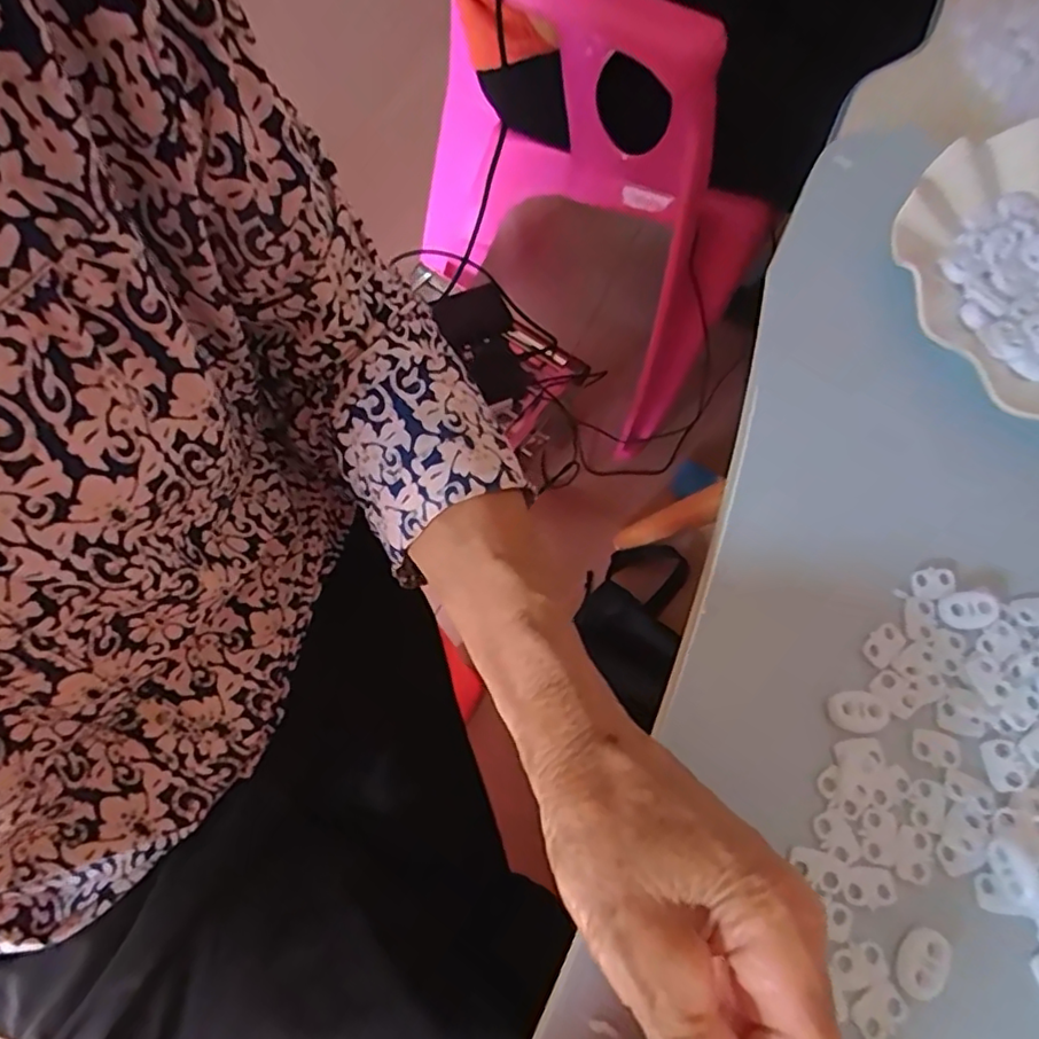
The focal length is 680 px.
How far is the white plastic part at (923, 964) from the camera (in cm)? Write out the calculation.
Edge pixels: (923, 927), (923, 1001)
Physical span ≈ 2.5 cm
Apparent span = 1001 - 927 = 74 px
Depth = focal length · physical span / apparent span = 680 · 2.5 / 74 = 23.0 cm
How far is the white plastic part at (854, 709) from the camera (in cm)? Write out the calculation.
Edge pixels: (827, 712), (889, 712)
Physical span ≈ 2.4 cm
Apparent span = 889 - 827 = 62 px
Depth = focal length · physical span / apparent span = 680 · 2.4 / 62 = 26.3 cm
